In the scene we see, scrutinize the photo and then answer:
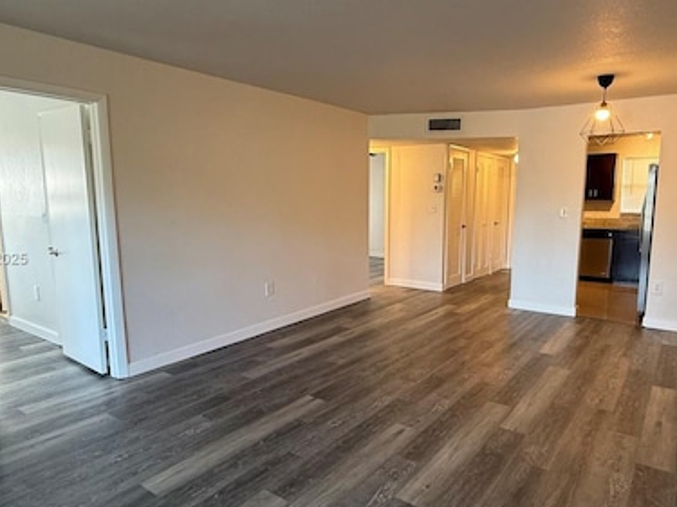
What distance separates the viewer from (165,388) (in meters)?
3.49

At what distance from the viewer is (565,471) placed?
2288 mm

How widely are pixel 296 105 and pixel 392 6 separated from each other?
267 cm

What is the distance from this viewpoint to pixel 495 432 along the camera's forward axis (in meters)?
2.70

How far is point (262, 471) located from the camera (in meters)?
2.43

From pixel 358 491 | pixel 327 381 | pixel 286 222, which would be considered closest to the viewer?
pixel 358 491

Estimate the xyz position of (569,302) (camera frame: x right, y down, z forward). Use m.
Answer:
(2.69, 0.57, 5.18)

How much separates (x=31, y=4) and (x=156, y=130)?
4.02 feet

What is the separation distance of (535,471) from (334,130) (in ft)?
14.0

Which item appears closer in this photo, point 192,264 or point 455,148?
point 192,264

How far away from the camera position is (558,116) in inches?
197

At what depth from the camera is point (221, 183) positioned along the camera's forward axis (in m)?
4.29

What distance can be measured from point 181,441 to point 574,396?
2588mm

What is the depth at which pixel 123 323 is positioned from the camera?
12.1 ft

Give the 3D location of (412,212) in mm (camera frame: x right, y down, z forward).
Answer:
(1129, -611, 6859)

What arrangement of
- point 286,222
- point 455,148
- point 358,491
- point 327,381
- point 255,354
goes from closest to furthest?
point 358,491 < point 327,381 < point 255,354 < point 286,222 < point 455,148

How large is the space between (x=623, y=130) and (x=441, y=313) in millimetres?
2762

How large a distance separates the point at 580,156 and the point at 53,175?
505cm

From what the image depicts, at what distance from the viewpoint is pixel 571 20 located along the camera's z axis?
2522 millimetres

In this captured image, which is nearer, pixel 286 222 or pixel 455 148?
pixel 286 222

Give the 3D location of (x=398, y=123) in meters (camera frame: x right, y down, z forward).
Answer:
(0.80, -1.67, 5.99)

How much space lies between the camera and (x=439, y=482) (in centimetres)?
226
